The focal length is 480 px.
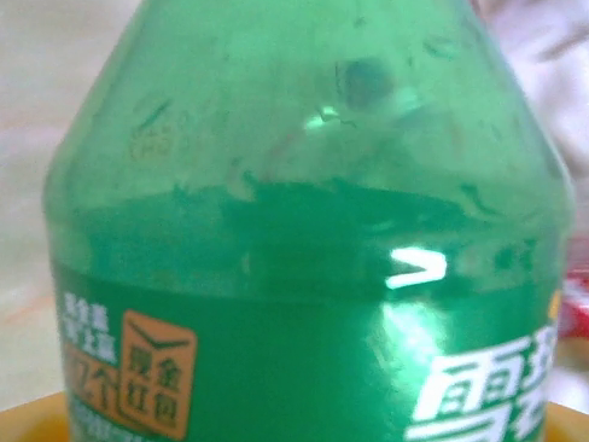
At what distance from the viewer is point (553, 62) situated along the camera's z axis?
37.1cm

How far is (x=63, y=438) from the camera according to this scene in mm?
66

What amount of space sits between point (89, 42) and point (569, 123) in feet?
1.169

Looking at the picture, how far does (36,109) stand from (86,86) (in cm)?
2.9

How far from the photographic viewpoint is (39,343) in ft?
0.695

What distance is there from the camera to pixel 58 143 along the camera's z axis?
24.0 cm

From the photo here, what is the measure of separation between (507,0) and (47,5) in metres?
0.416

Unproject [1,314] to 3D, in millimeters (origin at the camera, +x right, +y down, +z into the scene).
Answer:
(-131, 42, 209)

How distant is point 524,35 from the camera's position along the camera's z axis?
383 mm

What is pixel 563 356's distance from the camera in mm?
343

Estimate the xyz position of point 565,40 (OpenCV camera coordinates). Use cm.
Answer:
(20.6, -13.7, 35.7)

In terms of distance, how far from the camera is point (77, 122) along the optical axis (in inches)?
9.31

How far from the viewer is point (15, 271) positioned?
21.6 centimetres

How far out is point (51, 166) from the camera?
0.758 ft

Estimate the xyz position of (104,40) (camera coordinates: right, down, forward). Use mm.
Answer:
(-110, -104, 269)
